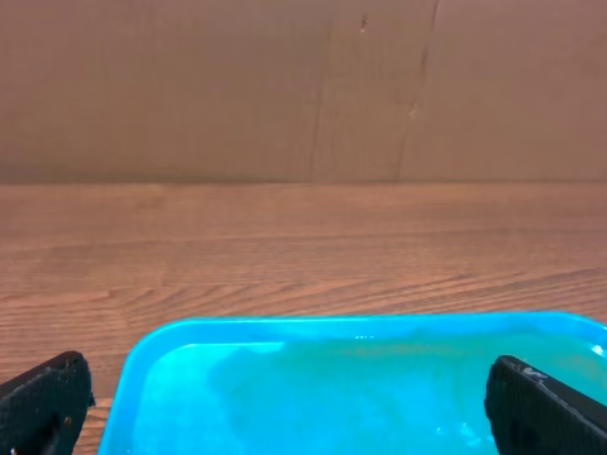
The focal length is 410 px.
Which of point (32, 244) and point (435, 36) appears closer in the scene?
point (32, 244)

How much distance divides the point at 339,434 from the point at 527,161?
61.8cm

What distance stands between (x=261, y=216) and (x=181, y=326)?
237 millimetres

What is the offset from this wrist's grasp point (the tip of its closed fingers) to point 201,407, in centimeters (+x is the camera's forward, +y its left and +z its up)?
(18.1, 6.5, -8.9)

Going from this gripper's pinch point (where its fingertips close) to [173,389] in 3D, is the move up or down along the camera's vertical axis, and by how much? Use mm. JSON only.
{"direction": "down", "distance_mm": 81}

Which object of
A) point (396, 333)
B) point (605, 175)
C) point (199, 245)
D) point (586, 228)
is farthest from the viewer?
point (605, 175)

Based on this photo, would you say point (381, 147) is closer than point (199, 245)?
No

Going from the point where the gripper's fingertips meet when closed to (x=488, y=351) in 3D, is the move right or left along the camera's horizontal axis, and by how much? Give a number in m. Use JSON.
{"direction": "right", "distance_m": 0.159}

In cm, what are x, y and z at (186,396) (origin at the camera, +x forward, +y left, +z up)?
(28.3, 8.2, -11.8)

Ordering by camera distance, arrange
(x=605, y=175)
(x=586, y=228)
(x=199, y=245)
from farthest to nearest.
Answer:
(x=605, y=175) > (x=586, y=228) > (x=199, y=245)

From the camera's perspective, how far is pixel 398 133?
24.96 inches

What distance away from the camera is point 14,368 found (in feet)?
0.95

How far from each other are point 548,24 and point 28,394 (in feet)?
2.39

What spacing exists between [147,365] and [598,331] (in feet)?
1.25

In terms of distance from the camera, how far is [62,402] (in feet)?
0.27

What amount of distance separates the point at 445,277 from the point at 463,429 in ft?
0.63

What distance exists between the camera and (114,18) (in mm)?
486

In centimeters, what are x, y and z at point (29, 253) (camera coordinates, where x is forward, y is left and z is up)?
(41.8, 28.8, -2.7)

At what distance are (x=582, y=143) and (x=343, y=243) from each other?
0.51 m

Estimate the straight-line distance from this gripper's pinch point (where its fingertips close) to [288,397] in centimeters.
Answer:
21.3

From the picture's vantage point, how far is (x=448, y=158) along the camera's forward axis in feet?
2.22

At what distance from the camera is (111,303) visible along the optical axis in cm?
36.3

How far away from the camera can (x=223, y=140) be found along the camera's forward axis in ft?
1.94

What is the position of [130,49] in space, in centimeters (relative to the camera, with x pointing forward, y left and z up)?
(50.7, 21.8, 22.4)

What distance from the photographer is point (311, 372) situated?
1.021 feet

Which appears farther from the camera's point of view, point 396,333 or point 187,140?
point 187,140

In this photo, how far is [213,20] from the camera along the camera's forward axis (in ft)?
1.66
